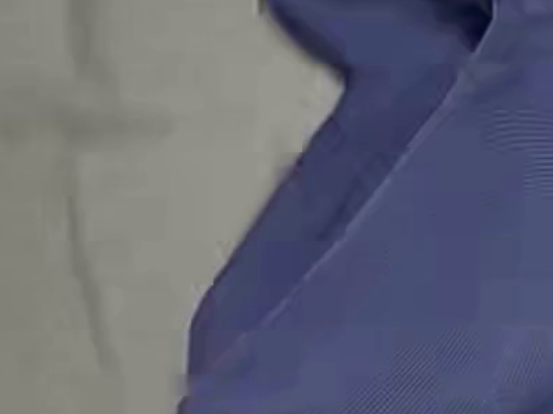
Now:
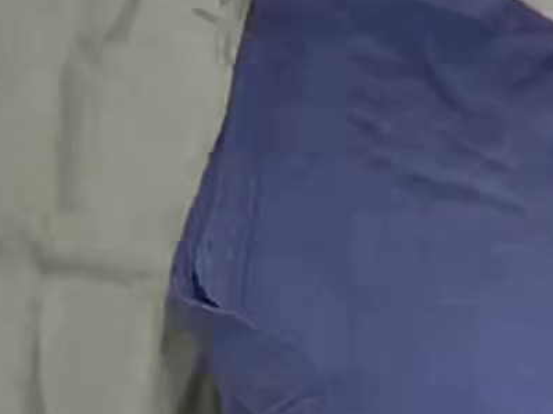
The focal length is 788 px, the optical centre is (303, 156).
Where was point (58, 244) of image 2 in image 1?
[84, 111]
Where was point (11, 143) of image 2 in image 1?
[22, 28]
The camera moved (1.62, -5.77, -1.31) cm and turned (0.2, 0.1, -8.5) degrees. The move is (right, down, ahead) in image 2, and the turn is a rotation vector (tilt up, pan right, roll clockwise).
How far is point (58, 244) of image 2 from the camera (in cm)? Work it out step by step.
Same point in image 1: (84, 111)
Lens distortion: too large to triangulate
Depth ≈ 27.9 cm
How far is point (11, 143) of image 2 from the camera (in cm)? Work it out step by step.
Same point in image 1: (22, 28)
Lens distortion: too large to triangulate
Depth ≈ 29.9 cm
